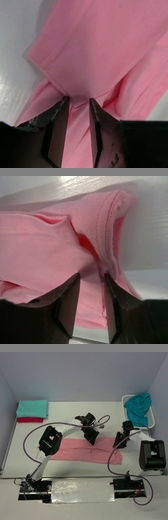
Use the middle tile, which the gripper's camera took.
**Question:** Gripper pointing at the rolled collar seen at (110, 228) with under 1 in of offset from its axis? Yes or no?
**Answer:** no

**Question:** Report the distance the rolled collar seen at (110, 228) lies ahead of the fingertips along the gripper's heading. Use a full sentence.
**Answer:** The rolled collar seen at (110, 228) lies ahead of the gripper tips, along the gripper axis, by 0.8 cm.

